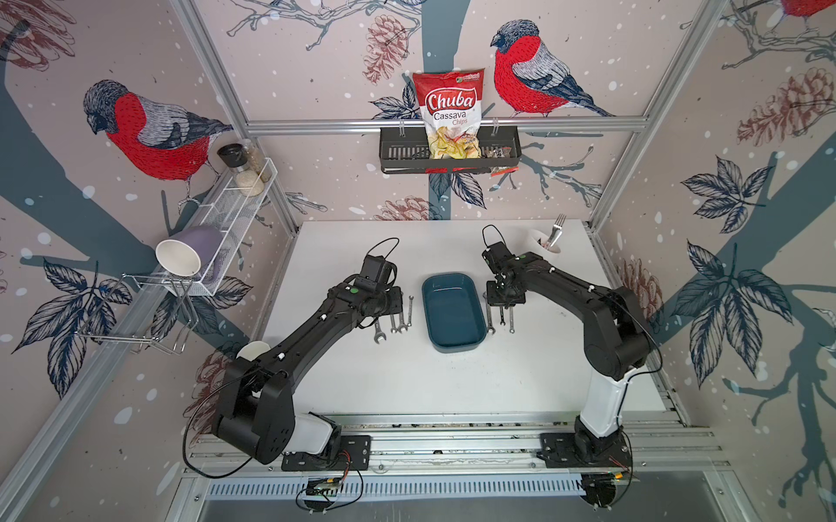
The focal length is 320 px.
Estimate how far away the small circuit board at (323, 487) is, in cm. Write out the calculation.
Opposite edges: (305, 487), (341, 487)
Actual size ≈ 8.3 cm
Size in pixels = 341 - 305 = 36 px
Depth = focal length * actual size / size in pixels = 320 * 8.3 / 36 = 73.8 cm
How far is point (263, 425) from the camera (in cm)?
41.4
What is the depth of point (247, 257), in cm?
98.7
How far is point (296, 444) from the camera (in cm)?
54.3
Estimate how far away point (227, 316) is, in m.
0.89
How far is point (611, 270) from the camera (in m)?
1.15
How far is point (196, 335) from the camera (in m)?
0.79
